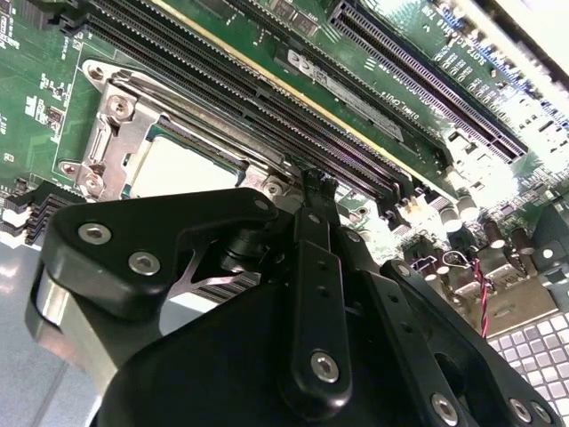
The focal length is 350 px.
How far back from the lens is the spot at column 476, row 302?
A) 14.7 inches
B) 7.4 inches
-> B)
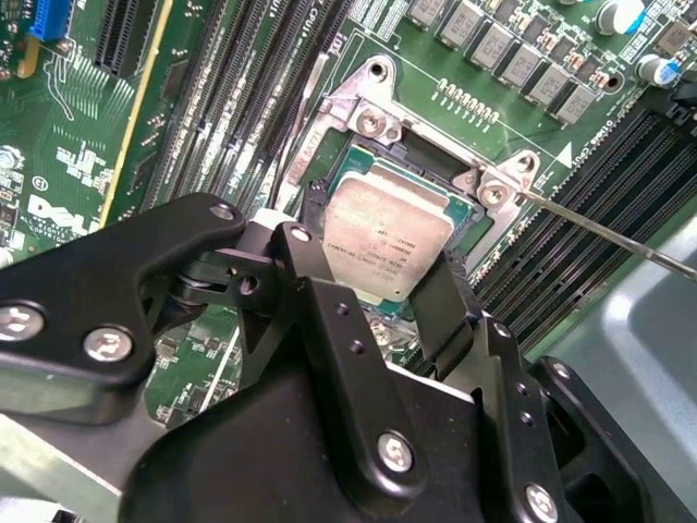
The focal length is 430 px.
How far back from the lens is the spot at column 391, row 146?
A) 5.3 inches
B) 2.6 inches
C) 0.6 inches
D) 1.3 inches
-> A)
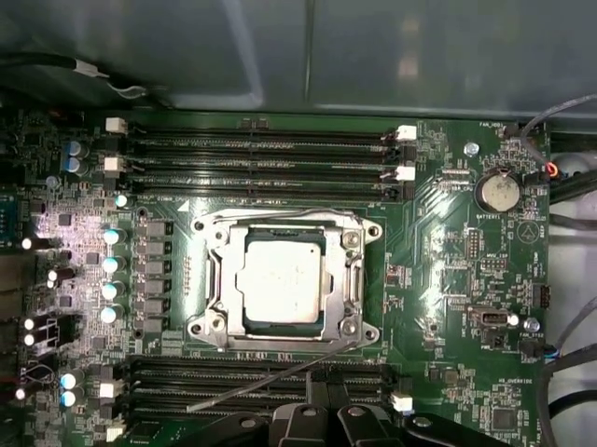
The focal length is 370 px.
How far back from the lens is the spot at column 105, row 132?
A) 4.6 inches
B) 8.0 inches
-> B)
